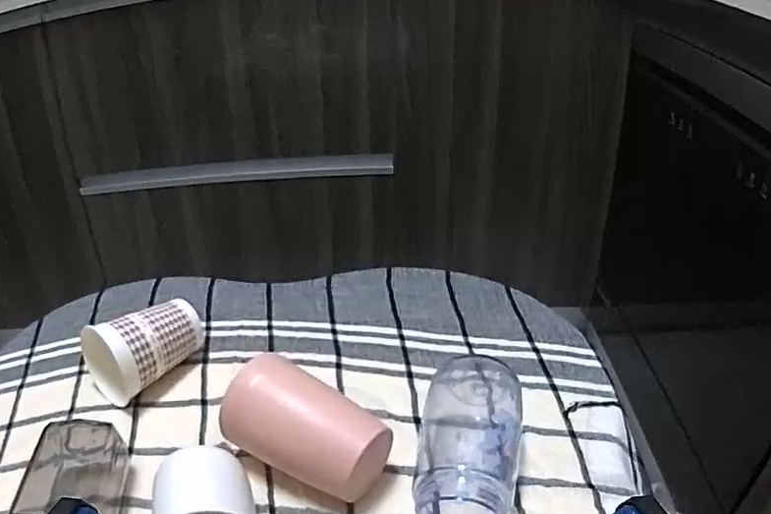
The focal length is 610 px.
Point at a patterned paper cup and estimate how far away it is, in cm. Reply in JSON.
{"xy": [143, 345], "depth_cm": 47.7}
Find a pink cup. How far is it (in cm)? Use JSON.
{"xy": [305, 425], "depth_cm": 39.5}
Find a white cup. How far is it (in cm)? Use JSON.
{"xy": [203, 509], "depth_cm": 33.0}
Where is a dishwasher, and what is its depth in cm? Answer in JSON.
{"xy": [741, 203], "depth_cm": 62.1}
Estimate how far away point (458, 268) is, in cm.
117.6
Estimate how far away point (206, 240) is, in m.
1.129
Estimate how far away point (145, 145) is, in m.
1.010
